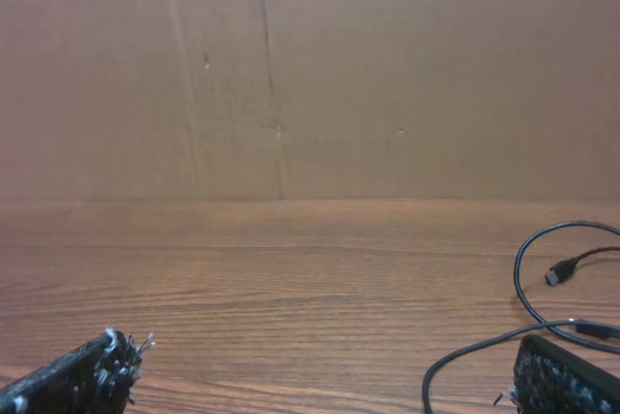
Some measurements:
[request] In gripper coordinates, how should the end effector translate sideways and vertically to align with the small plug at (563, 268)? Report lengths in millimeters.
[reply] Shift 250 millimeters right and 155 millimeters down.
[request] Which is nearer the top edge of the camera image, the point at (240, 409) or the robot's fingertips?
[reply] The robot's fingertips are nearer the top of the camera image than the point at (240, 409).
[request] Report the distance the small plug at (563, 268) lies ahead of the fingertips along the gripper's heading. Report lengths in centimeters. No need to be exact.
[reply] Approximately 28 centimeters.
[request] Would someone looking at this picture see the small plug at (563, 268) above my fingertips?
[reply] Yes.
